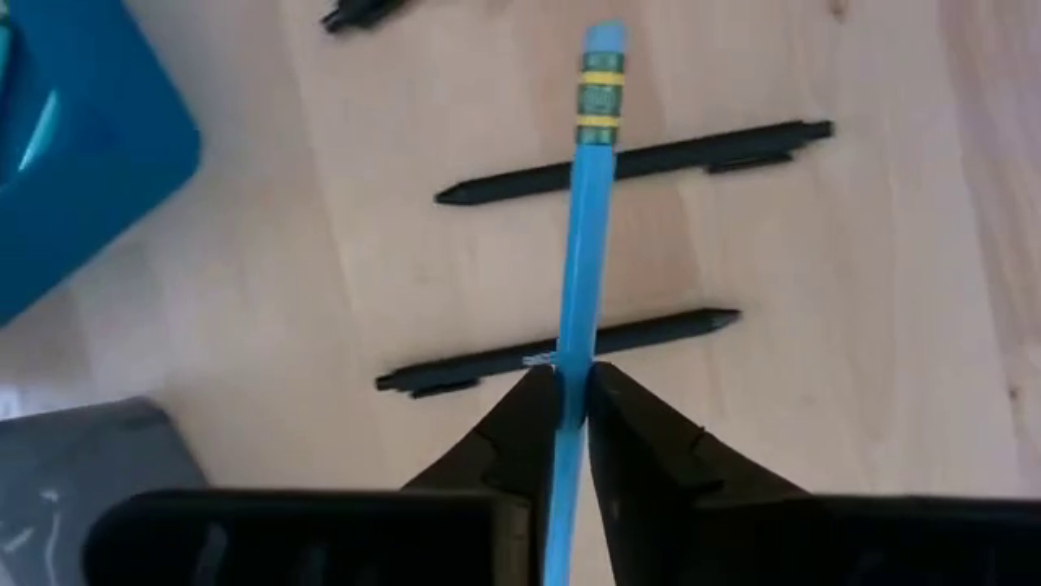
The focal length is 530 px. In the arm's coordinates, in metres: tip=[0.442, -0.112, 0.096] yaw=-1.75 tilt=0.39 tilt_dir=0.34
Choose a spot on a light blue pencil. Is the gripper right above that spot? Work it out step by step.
Light blue pencil: at (576, 275)
Spot straight below the gripper: (601, 344)
Gap right in the picture ≈ 0.002 m
Gap up in the picture ≈ 0.024 m
Picture right, in the arm's axes = (cos(yaw), sin(yaw)) = (cos(-1.75), sin(-1.75)) = (-0.178, -0.984)
Picture up, in the arm's axes = (-sin(yaw), cos(yaw)) = (0.984, -0.178)
Move = gap right · picture right + gap up · picture up = 0.002 · (-0.178, -0.984) + 0.024 · (0.984, -0.178) = (0.023, -0.006) m
Goal = tip + move = (0.442, -0.112) + (0.023, -0.006) = (0.465, -0.118) m
Length of the move = √(0.023² + (-0.006)²) = 0.024 m
Lined up (within 0.02 m)? 0.024 ≥ 0.02, so no
